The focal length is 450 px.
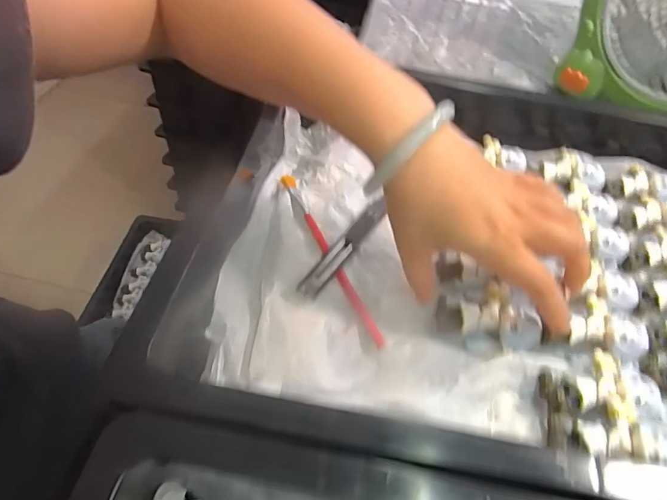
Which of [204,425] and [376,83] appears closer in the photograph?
[204,425]

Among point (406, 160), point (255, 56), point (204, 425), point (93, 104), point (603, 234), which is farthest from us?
point (93, 104)

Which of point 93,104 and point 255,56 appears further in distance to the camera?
point 93,104

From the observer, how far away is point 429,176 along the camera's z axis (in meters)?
0.23

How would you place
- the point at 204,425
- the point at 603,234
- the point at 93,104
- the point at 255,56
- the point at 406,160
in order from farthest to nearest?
the point at 93,104 > the point at 603,234 > the point at 255,56 > the point at 406,160 > the point at 204,425

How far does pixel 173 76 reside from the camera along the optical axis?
0.94 metres

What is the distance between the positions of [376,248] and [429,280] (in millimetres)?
65

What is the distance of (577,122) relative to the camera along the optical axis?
0.41 meters

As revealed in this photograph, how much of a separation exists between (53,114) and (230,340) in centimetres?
175.1

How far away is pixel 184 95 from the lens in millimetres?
973

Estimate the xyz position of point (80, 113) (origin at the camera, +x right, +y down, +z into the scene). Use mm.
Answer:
(-920, -497, 1658)

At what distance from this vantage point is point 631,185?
0.37 meters

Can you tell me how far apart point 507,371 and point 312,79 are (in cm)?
20.7

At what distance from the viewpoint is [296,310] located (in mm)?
282

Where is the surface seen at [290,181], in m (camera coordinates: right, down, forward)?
(-0.035, -0.056, 0.365)

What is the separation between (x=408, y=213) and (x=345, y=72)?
8.6 cm

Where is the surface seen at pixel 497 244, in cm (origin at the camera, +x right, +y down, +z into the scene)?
(8.7, -0.3, 23.8)

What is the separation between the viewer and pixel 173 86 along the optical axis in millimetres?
963

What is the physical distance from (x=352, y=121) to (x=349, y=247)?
8.9 cm

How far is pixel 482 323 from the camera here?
0.28m

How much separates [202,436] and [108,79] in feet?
5.95

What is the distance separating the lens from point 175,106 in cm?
100.0
